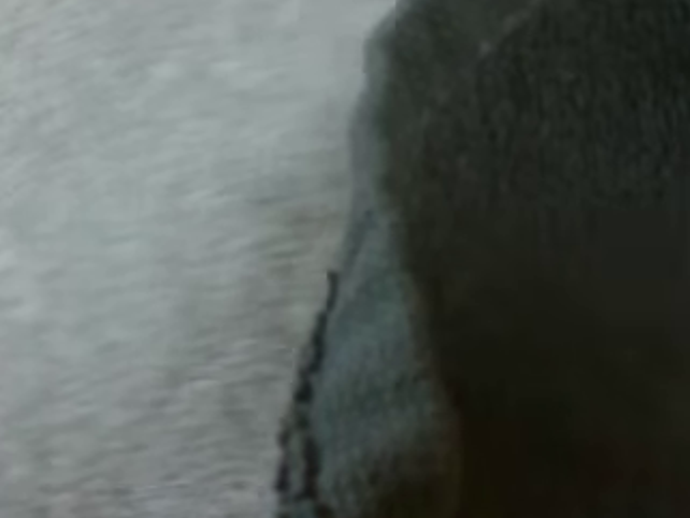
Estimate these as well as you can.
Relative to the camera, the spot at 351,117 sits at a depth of 260 mm.
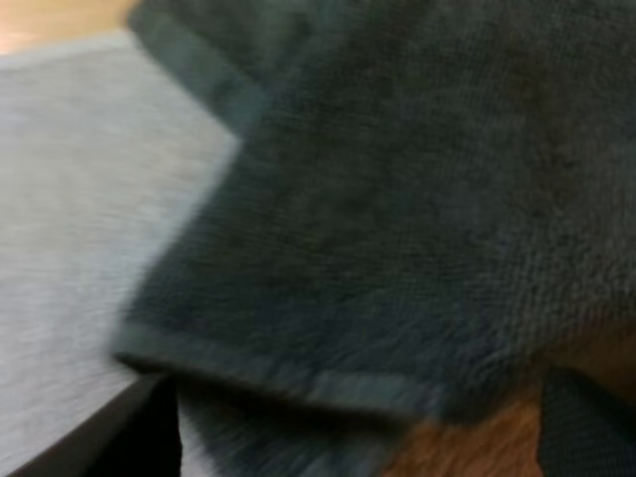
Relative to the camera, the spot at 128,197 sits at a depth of 176 mm.
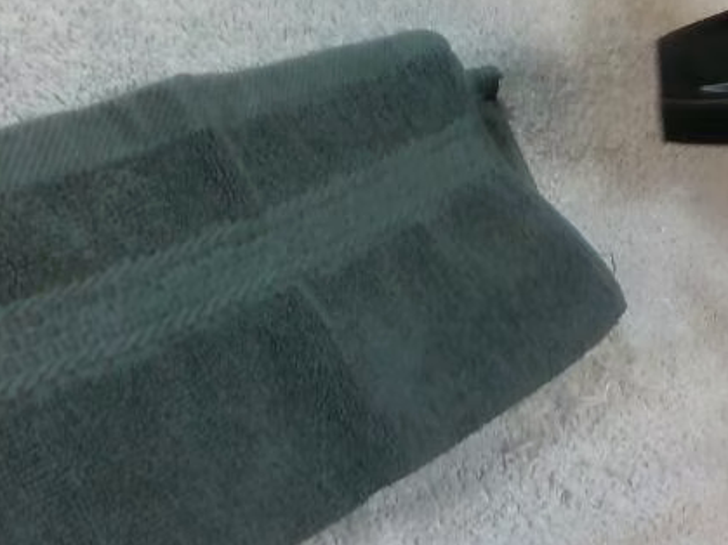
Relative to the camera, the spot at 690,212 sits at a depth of 478 mm.
